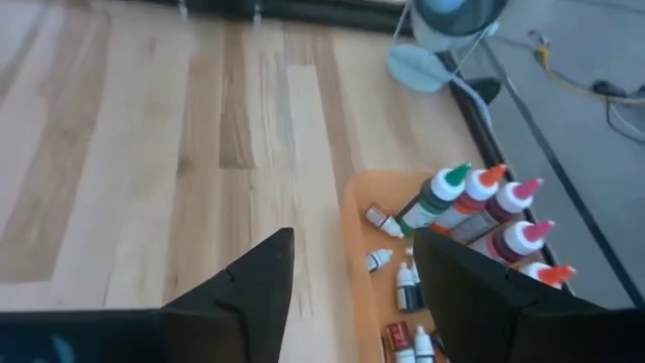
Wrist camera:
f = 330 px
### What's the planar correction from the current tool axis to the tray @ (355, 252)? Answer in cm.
2 cm to the right; 11 cm down.

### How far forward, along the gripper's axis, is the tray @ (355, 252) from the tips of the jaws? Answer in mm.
168 mm.

